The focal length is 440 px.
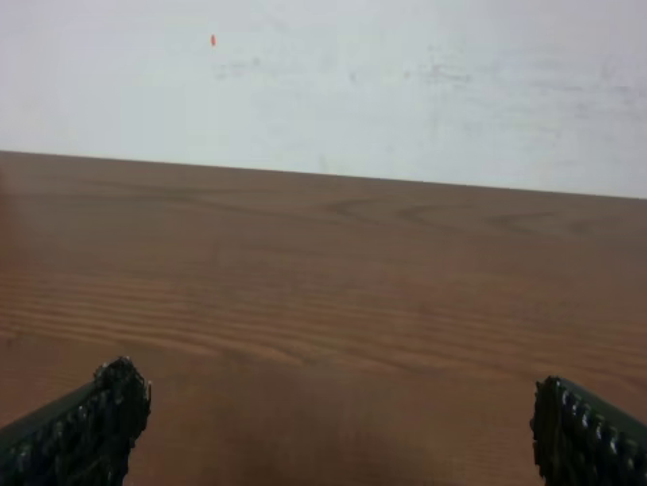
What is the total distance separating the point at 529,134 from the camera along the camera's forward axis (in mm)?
553

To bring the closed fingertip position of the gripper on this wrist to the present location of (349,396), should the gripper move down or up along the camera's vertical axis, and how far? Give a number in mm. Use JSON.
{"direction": "down", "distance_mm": 69}

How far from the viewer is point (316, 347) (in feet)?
1.084

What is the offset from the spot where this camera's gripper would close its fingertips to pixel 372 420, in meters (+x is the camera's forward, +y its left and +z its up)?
(0.183, -0.029, -0.079)

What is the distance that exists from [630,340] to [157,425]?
0.363 meters

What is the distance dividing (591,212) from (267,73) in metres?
0.442

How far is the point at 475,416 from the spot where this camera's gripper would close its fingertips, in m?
0.225

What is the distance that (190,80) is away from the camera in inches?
21.95

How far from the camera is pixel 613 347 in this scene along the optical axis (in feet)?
1.110

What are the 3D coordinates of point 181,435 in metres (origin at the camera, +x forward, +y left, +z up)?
(0.266, 0.086, -0.116)

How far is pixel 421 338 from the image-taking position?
1.123 ft

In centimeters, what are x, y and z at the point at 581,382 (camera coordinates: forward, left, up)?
(30.8, -18.7, -10.1)

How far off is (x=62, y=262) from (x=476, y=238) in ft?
1.362

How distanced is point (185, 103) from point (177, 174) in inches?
3.66

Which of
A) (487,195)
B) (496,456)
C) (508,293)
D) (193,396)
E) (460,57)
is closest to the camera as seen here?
(496,456)

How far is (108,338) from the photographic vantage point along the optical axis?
1.092 feet

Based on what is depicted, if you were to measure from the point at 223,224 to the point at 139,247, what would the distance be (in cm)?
8.7

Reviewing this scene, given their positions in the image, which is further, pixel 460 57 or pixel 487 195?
pixel 487 195

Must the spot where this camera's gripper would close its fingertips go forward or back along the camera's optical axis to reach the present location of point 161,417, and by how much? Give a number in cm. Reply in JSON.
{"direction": "forward", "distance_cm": 18.1}

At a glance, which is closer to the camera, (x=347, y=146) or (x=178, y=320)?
(x=178, y=320)

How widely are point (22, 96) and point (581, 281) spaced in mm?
712

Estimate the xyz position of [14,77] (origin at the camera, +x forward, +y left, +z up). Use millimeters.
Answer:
(577, 400, 214)

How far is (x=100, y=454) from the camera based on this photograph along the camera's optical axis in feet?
0.291

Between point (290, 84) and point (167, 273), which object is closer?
point (167, 273)

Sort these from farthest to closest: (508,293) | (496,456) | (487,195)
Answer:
(487,195)
(508,293)
(496,456)

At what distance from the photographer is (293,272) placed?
0.411 meters

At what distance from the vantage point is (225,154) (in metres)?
0.606
